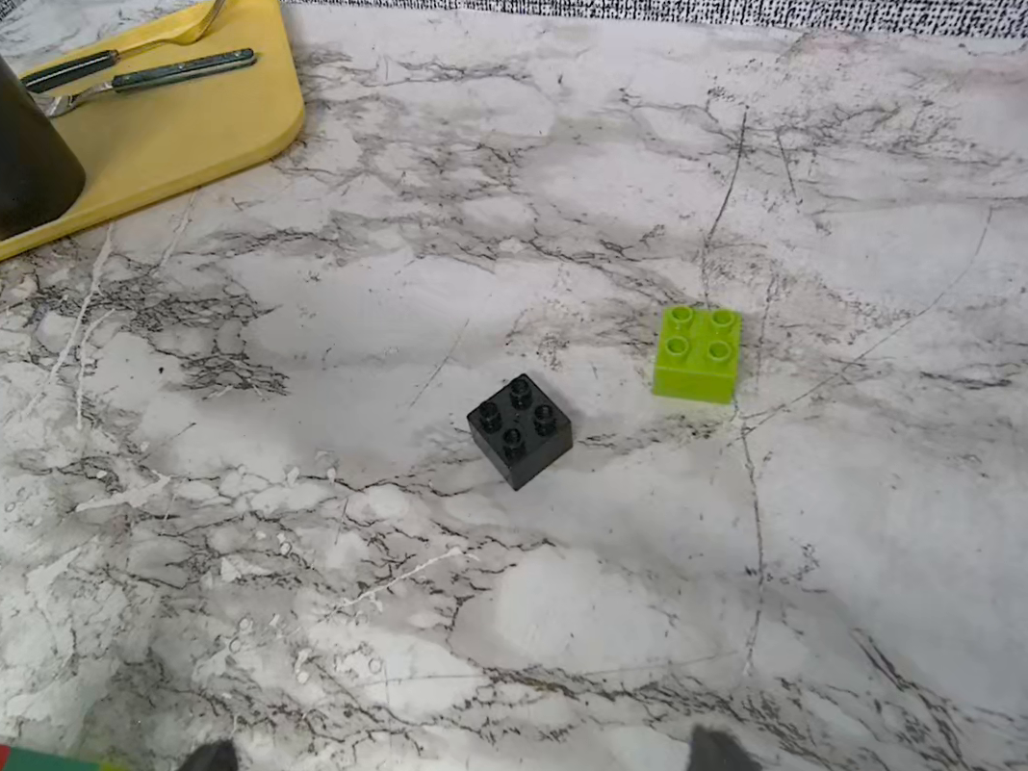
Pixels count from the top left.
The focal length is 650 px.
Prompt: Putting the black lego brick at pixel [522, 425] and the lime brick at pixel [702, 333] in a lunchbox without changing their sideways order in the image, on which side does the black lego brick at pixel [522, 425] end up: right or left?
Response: left

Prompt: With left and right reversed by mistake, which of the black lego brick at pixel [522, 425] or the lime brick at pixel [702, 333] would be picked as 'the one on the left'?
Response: the lime brick

